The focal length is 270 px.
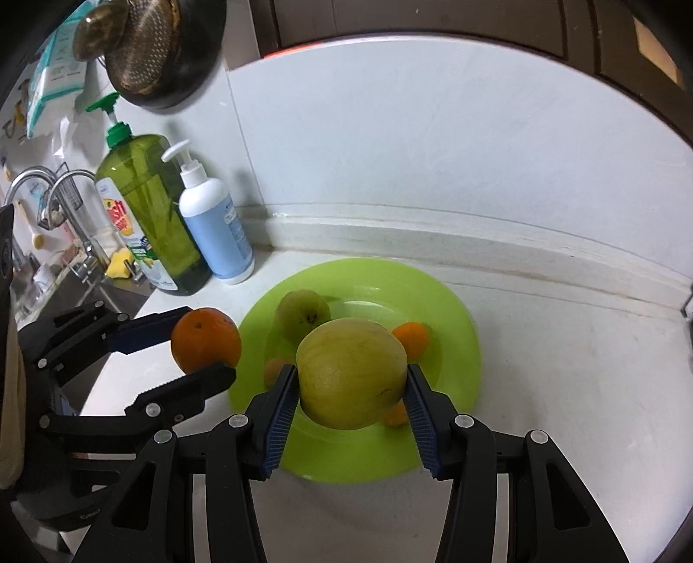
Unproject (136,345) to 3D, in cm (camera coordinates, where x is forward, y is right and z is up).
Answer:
(11.6, -12.3, -2.8)

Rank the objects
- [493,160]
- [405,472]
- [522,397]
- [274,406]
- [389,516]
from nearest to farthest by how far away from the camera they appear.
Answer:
[274,406], [389,516], [405,472], [522,397], [493,160]

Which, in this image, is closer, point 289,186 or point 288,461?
point 288,461

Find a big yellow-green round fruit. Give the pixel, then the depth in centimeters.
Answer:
(352, 379), 9.6 centimeters

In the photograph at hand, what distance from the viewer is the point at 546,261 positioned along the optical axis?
0.25 meters

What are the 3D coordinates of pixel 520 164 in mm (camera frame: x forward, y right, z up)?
(199, 167, 131)

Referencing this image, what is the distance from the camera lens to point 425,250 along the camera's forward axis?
297 mm

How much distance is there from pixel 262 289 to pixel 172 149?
196mm

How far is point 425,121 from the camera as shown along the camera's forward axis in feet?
0.66

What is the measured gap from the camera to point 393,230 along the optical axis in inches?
11.48

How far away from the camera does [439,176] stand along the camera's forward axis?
240mm

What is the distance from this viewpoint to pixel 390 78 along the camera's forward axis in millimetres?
177

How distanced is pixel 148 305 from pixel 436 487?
1.405 feet

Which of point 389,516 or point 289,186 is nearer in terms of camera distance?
point 389,516

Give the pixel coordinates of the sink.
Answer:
[81, 294]

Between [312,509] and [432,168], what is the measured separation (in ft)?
1.04

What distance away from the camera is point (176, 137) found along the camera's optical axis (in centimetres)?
26.2

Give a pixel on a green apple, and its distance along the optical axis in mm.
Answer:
(300, 312), 217 mm

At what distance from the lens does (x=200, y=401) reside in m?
0.10

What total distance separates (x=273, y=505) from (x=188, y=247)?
11.77 inches
